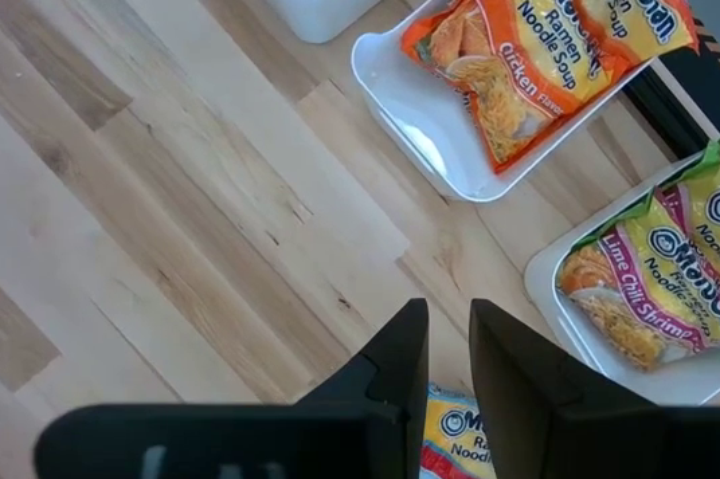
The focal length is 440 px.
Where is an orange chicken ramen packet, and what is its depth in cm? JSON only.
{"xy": [641, 28], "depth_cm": 28.0}
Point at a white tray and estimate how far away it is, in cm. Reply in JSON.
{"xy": [687, 383], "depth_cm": 31.8}
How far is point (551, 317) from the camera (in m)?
0.345
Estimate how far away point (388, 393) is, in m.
0.062
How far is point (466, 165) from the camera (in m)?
0.362
